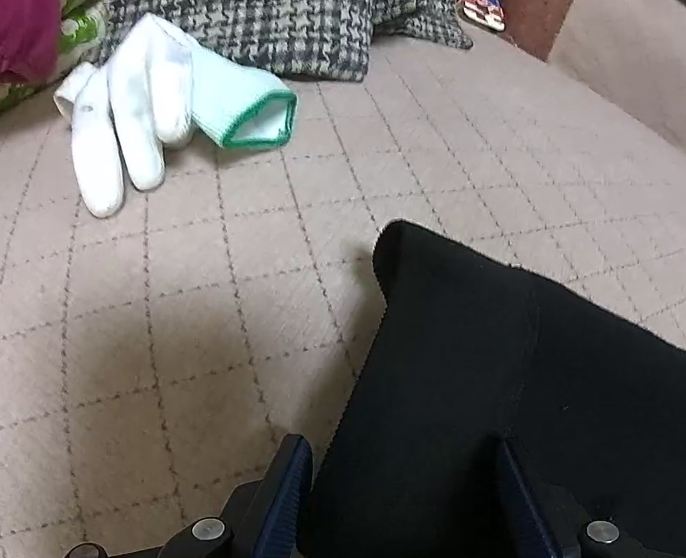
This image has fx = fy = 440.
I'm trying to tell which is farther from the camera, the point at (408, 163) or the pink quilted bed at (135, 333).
Comparing the pink quilted bed at (135, 333) and the point at (408, 163), the more distant object is the point at (408, 163).
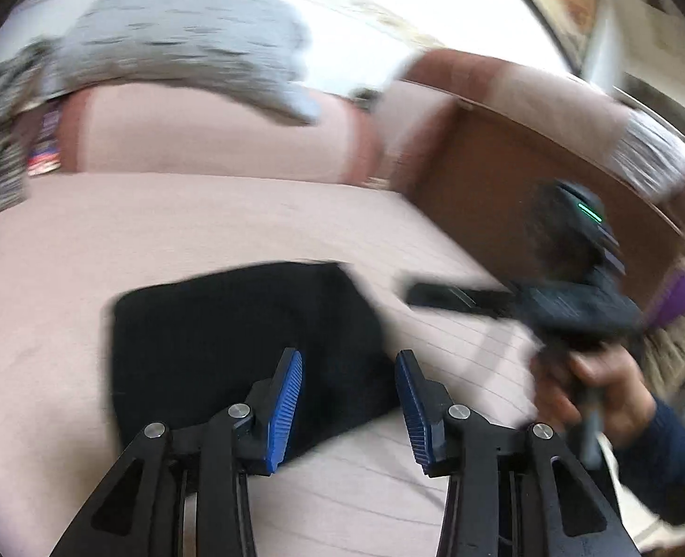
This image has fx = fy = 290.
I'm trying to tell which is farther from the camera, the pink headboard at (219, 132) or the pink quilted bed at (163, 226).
Comparing the pink quilted bed at (163, 226) and the pink headboard at (219, 132), the more distant object is the pink headboard.
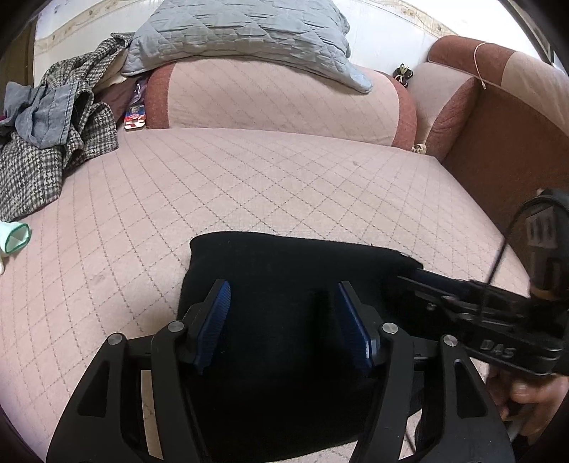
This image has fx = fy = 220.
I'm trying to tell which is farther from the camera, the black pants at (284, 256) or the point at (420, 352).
Comparing the point at (420, 352) and the black pants at (284, 256), the more distant object is the black pants at (284, 256).
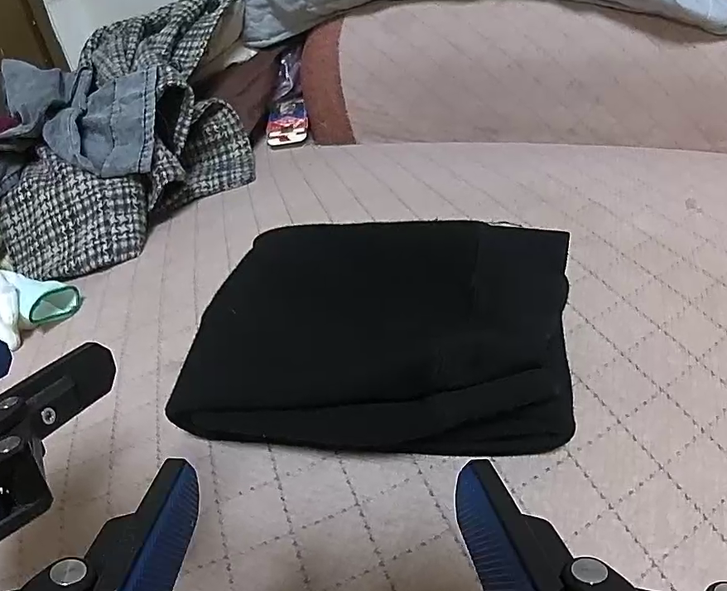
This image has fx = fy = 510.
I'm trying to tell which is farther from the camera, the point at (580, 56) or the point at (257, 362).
Comparing the point at (257, 362) and the point at (580, 56), the more distant object is the point at (580, 56).
